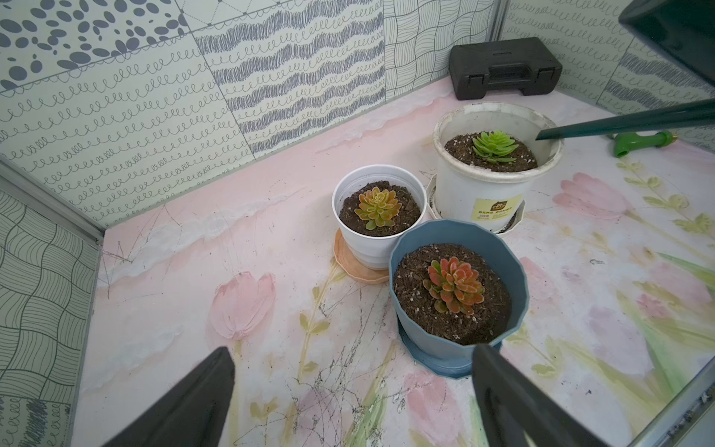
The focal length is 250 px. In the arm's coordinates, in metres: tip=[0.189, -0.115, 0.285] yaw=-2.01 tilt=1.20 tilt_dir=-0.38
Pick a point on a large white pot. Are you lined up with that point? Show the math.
Large white pot: at (477, 194)
Going straight down, the gripper lands at: (389, 423)
Gap right in the image: about 0.151 m
Gap up in the image: about 0.228 m
Image right, in the arm's axes = (cos(yaw), sin(yaw)) = (cos(-2.01), sin(-2.01)) = (-0.425, -0.905)
Image up, in the arm's axes = (-sin(yaw), cos(yaw)) = (0.905, -0.425)
Move = gap right * image right + gap up * image up = 0.151 * (-0.425, -0.905) + 0.228 * (0.905, -0.425) = (0.142, -0.234) m
New position = tip + move = (0.189, -0.115) + (0.142, -0.234) = (0.331, -0.349) m
Length of the move = sqrt(0.142^2 + (-0.234)^2) = 0.274 m
Lined up (within 0.02 m)? 0.274 >= 0.02, so no
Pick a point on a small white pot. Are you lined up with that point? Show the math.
Small white pot: at (371, 249)
Going straight down, the gripper lands at: (389, 423)
Gap right in the image: about -0.002 m
Gap up in the image: about 0.164 m
Image right, in the arm's axes = (cos(yaw), sin(yaw)) = (cos(-2.01), sin(-2.01)) = (-0.425, -0.905)
Image up, in the arm's axes = (-sin(yaw), cos(yaw)) = (0.905, -0.425)
Move = gap right * image right + gap up * image up = -0.002 * (-0.425, -0.905) + 0.164 * (0.905, -0.425) = (0.149, -0.068) m
New position = tip + move = (0.189, -0.115) + (0.149, -0.068) = (0.338, -0.183) m
Length of the move = sqrt(0.149^2 + (-0.068)^2) = 0.164 m
Lined up (within 0.02 m)? 0.164 >= 0.02, so no
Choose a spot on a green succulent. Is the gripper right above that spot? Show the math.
Green succulent: at (495, 145)
Going straight down, the gripper lands at: (389, 423)
Gap right in the image: about 0.191 m
Gap up in the image: about 0.291 m
Image right, in the arm's axes = (cos(yaw), sin(yaw)) = (cos(-2.01), sin(-2.01)) = (-0.425, -0.905)
Image up, in the arm's axes = (-sin(yaw), cos(yaw)) = (0.905, -0.425)
Move = gap right * image right + gap up * image up = 0.191 * (-0.425, -0.905) + 0.291 * (0.905, -0.425) = (0.182, -0.297) m
New position = tip + move = (0.189, -0.115) + (0.182, -0.297) = (0.371, -0.412) m
Length of the move = sqrt(0.182^2 + (-0.297)^2) = 0.348 m
Lined up (within 0.02 m)? 0.348 >= 0.02, so no
